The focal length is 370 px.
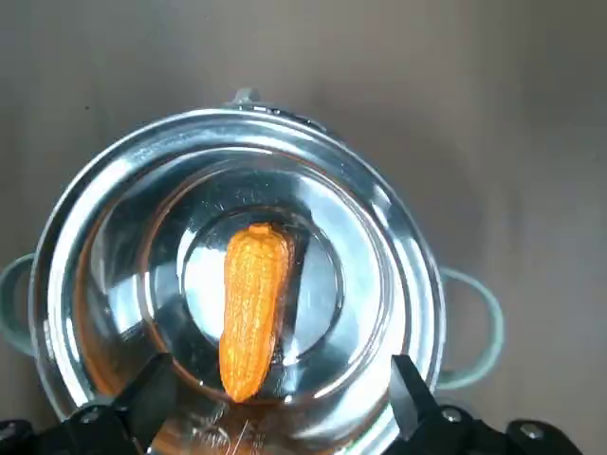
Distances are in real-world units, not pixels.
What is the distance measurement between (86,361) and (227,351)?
0.296 feet

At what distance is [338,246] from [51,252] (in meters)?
0.187

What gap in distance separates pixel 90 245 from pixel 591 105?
40.0 cm

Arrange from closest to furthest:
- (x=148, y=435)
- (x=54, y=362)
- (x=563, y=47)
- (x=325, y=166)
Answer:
(x=148, y=435)
(x=325, y=166)
(x=54, y=362)
(x=563, y=47)

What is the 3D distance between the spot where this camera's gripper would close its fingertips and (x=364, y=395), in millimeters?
118

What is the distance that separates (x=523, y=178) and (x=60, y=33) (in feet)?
1.446

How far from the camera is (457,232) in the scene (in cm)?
32.3

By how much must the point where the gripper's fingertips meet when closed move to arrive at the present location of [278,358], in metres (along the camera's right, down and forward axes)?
(-0.012, 0.047, 0.133)

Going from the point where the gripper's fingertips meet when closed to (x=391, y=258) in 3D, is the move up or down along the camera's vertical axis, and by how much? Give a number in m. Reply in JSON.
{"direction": "up", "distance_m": 0.037}

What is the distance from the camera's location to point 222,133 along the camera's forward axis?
0.206 metres

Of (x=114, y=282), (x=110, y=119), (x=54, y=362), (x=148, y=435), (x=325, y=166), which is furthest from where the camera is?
(x=110, y=119)

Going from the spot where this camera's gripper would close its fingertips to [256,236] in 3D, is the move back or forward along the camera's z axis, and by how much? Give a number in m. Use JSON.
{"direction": "forward", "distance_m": 0.097}

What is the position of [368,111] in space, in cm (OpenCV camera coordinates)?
(5.6, -10.4, 32.2)

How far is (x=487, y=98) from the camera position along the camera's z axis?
0.312 metres

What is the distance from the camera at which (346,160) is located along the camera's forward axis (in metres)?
0.199

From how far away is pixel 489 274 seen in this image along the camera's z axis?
1.060ft

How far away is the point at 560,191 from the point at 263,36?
29.1 cm

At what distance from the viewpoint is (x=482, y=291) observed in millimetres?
325

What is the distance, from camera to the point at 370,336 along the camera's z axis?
270 mm

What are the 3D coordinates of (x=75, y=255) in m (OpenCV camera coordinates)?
(-0.142, 0.016, 0.225)

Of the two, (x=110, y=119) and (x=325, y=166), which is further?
(x=110, y=119)

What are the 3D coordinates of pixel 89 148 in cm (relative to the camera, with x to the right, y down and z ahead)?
(-20.5, -7.7, 34.8)

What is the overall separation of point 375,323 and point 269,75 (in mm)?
230

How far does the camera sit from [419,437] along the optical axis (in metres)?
0.089

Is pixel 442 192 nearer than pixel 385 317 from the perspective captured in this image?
No

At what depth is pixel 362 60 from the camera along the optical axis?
0.319 metres

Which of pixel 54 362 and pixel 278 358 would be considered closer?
pixel 54 362
